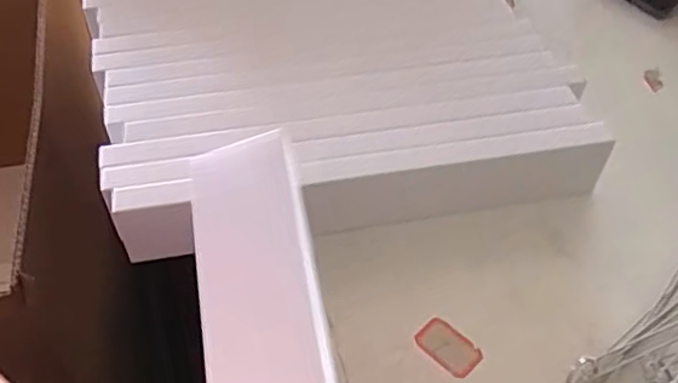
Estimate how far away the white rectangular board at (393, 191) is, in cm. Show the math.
Edges: (113, 216), (613, 140)
Real size: about 31.8 cm
Apparent size = sqrt((613 - 113)^2 + (216 - 140)^2) = 506 px
Focal length: about 680 px
Distance = focal length * real size / apparent size = 680 * 31.8 / 506 = 42.7 cm
